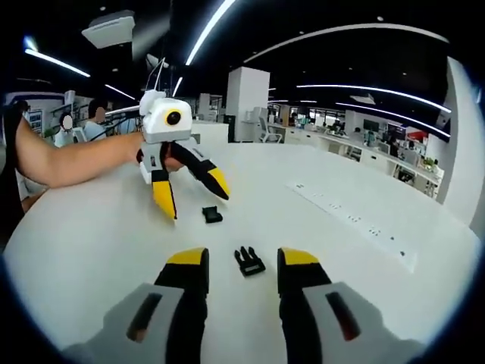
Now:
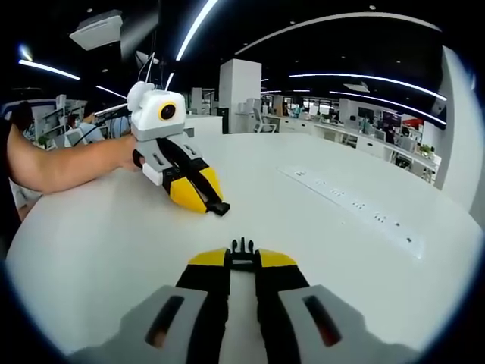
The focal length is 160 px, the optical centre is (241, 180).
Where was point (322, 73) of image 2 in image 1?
[329, 85]
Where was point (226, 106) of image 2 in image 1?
[233, 114]
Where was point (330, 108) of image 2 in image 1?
[336, 120]
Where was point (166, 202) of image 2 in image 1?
hidden
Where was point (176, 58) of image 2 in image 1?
[186, 63]
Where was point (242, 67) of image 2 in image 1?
[251, 75]
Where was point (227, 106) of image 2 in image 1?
[234, 114]
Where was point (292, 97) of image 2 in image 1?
[299, 107]
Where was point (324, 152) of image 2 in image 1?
[327, 165]
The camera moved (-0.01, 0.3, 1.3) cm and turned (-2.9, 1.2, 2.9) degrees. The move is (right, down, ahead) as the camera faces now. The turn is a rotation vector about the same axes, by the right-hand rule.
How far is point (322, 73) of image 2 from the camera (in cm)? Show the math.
Match in image 1: (329, 85)
Lens distortion: too large to triangulate
Depth by eye ≈ 349.6 cm
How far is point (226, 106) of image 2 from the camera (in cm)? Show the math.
Match in image 1: (233, 114)
Lens distortion: too large to triangulate
Depth by eye ≈ 454.5 cm
